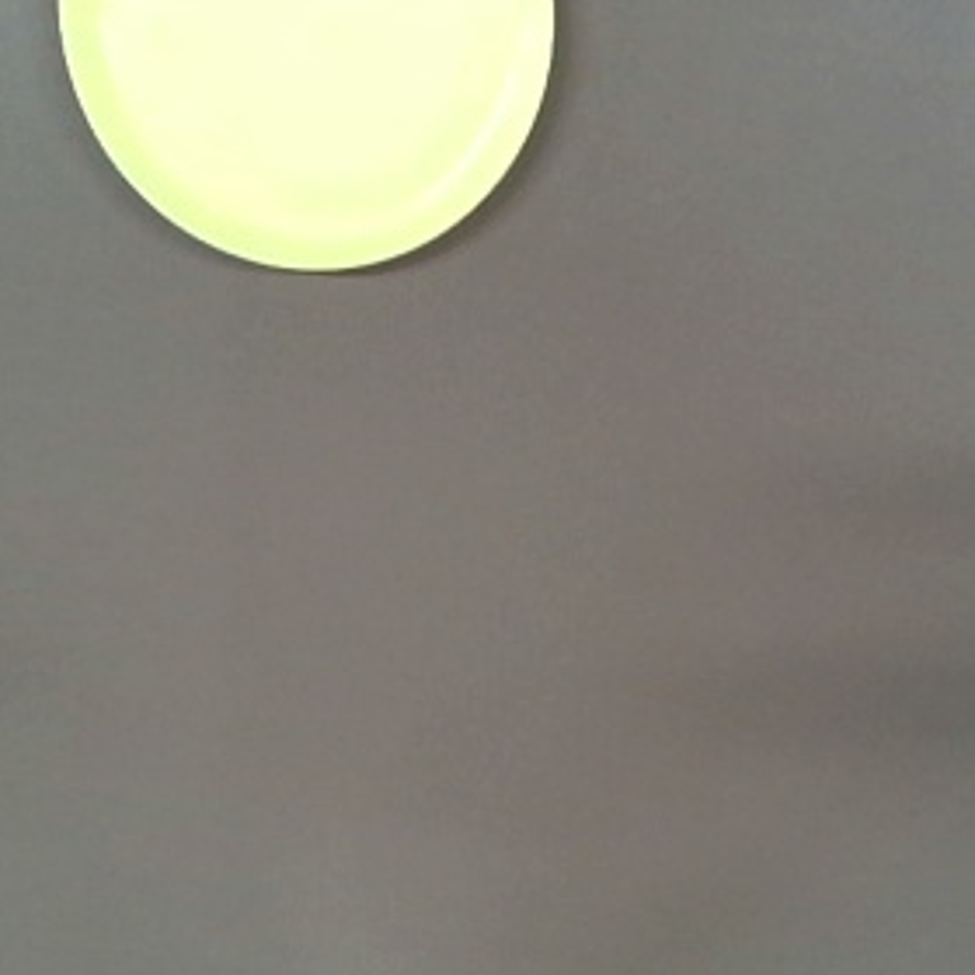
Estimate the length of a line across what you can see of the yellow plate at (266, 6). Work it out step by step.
Physical size ≈ 18.3 cm
Opposite edges: (60, 6), (551, 6)
Size in the image = 551 − 60 = 491 px
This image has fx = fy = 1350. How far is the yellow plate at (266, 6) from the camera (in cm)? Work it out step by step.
Distance = focal length × physical size / size in the image = 1350 × 18.3 / 491 = 50.3 cm
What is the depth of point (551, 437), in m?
0.570
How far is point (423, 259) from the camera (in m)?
0.546
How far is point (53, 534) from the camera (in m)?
0.581
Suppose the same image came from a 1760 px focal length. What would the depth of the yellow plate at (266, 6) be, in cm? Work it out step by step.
Distance = focal length × physical size / size in the image = 1760 × 18.3 / 491 = 65.6 cm
